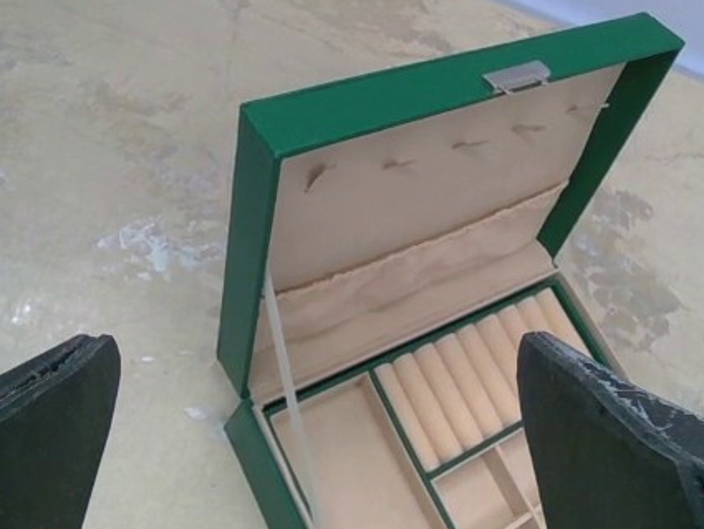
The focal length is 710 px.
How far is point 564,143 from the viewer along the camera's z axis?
39.0 cm

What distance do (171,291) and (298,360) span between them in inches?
4.20

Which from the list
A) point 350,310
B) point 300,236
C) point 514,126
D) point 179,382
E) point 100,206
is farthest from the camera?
point 100,206

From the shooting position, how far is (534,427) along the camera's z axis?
0.447 ft

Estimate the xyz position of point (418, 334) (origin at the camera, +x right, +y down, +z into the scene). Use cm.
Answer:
(3.8, 3.9, 41.1)

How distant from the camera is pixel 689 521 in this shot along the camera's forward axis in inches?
3.00

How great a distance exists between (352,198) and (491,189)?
103 mm

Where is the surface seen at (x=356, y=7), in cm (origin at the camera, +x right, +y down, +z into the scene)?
(0.4, -22.0, 59.9)

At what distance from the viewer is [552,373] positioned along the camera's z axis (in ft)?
0.409

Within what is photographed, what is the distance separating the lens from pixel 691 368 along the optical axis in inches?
21.34

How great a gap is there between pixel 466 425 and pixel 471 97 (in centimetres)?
19.9

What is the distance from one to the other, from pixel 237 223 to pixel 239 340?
7.4cm

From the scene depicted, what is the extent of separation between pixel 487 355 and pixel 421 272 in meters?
0.071

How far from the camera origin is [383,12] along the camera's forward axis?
0.607m

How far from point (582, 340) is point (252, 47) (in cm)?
32.3

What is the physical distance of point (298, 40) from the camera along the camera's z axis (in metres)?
0.562

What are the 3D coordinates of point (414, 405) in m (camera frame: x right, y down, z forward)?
(0.035, 0.077, 0.398)

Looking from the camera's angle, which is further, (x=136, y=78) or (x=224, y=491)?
(x=136, y=78)

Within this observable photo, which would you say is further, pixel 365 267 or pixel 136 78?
pixel 136 78

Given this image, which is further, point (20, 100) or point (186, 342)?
point (20, 100)

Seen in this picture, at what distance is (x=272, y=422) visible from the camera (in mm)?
365

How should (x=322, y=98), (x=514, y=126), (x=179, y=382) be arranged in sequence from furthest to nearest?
(x=179, y=382) > (x=514, y=126) > (x=322, y=98)

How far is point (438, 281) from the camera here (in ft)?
1.385
